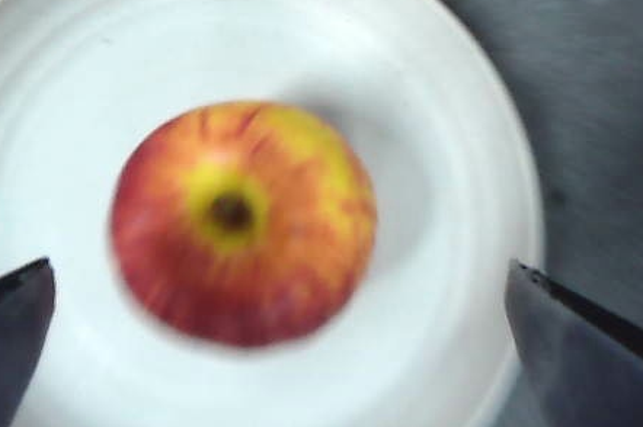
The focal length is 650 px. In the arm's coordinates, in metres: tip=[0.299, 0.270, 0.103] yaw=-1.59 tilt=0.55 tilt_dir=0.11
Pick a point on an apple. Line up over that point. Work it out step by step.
Apple: at (242, 222)
Where the gripper would land: (299, 275)
Gap right in the image ≈ -0.013 m
Gap up in the image ≈ 0.012 m
Image right, in the arm's axes = (cos(yaw), sin(yaw)) = (cos(-1.59), sin(-1.59)) = (-0.019, -1.000)
Image up, in the arm's axes = (-sin(yaw), cos(yaw)) = (1.000, -0.019)
Move = gap right × image right + gap up × image up = -0.013 × (-0.019, -1.000) + 0.012 × (1.000, -0.019) = (0.012, 0.013) m
Goal = tip + move = (0.299, 0.270) + (0.012, 0.013) = (0.311, 0.283) m
Distance to move = √(0.012² + 0.013²) = 0.018 m
Already lined up (within 0.02 m)? 0.018 < 0.02, so yes
